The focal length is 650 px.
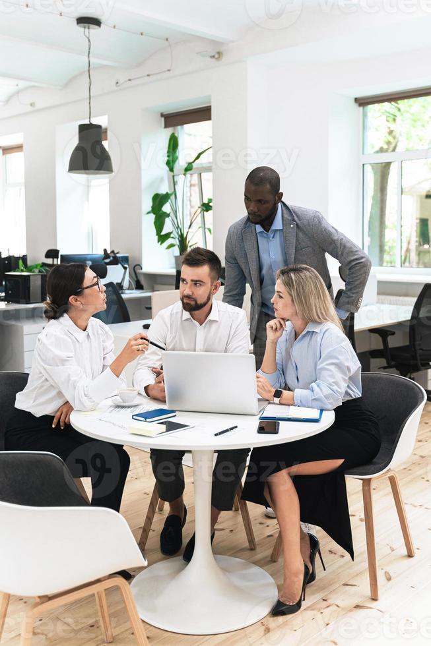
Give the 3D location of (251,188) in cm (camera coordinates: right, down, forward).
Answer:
(17, -64, 311)

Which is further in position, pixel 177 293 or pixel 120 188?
pixel 120 188

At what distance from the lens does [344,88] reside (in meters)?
6.36

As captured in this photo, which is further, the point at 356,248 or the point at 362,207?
the point at 362,207

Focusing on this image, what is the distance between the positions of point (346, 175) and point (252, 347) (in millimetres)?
3773

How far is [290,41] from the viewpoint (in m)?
5.84

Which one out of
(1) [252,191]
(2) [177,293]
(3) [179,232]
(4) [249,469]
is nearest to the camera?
(4) [249,469]

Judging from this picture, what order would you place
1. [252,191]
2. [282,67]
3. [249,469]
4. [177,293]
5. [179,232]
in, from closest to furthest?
[249,469] < [252,191] < [177,293] < [282,67] < [179,232]

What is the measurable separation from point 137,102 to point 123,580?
6628 millimetres

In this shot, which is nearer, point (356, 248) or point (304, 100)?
point (356, 248)

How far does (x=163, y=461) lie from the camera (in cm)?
281

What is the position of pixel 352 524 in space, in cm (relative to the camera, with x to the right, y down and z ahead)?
(68, 100, 323)

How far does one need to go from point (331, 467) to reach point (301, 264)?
3.09ft

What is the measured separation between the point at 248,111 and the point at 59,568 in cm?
537

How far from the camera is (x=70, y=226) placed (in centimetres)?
914

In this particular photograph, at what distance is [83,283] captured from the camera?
2686 mm

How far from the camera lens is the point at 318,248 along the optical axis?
329 cm

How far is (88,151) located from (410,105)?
10.6 ft

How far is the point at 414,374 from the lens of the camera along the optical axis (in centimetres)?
595

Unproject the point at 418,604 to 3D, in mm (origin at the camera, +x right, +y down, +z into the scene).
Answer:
(769, 1064, 2475)

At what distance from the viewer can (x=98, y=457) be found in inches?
106

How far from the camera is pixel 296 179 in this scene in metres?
6.55

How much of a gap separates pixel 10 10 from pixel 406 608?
5718 mm
